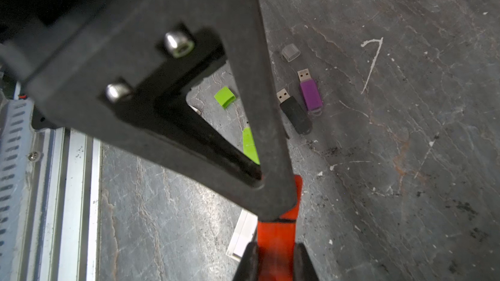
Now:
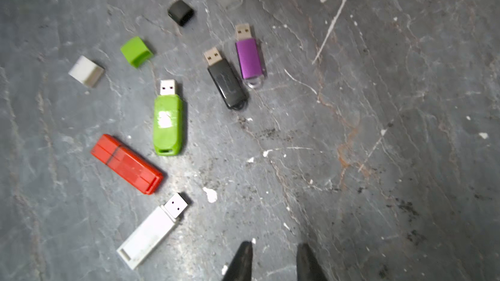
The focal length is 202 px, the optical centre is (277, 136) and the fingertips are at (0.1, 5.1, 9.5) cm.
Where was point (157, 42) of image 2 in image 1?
[238, 89]
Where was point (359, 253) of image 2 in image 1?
[426, 250]
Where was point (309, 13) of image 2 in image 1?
[353, 56]
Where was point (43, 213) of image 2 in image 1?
[161, 225]
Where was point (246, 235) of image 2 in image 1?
[324, 237]
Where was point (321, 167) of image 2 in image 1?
[381, 176]
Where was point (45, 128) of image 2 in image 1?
[160, 159]
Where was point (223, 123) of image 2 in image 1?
[295, 146]
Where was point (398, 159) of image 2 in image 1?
[449, 166]
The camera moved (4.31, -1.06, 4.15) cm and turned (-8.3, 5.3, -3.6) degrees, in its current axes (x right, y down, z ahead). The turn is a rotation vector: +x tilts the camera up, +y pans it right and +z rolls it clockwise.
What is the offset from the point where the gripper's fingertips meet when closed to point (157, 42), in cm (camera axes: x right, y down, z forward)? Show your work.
Same point in image 1: (238, 89)
Lens distortion: small
With the camera's turn undone = (238, 89) rotated by (8.3, -5.3, 3.6) degrees = (220, 52)
Disparity in x = 220 − 157 = 63 px
Pixels from centre = 220 − 277 = -57 px
Depth = (focal length × move right − pixels from centre × move ahead) / disparity = (202 × 4.31 − (-57) × 4.15) / 63 = (870.62 − (-236.55)) / 63 = 1107.17 / 63 = 17.6 cm
Right of the camera ≈ -10.5 cm
Down from the camera ≈ -7.6 cm
From the fingertips = (right, down, depth) − fingertips = (-10.5, -7.6, 17.6) − (0.1, 5.1, 9.5) = (-10.6, -12.7, 8.1) cm
Between the fingers? no
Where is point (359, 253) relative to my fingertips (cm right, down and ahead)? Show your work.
Same point in image 1: (426, 250)
Lens distortion: small
With the camera's turn undone = (426, 250) rotated by (8.3, -5.3, 3.6) degrees = (385, 216)
Disparity in y = 216 − 253 = -37 px
Pixels from centre = 216 − 136 = 80 px
Depth = (focal length × move down − pixels from centre × move ahead) / disparity = (202 × (-1.06) − 80 × 4.15) / (-37) = (-214.12 − 332) / (-37) = -546.12 / (-37) = 14.8 cm
Right of the camera ≈ 6.0 cm
Down from the camera ≈ 8.0 cm
From the fingertips = (right, down, depth) − fingertips = (6.0, 8.0, 14.8) − (0.1, 5.1, 9.5) = (5.9, 2.9, 5.3) cm
Between the fingers? no
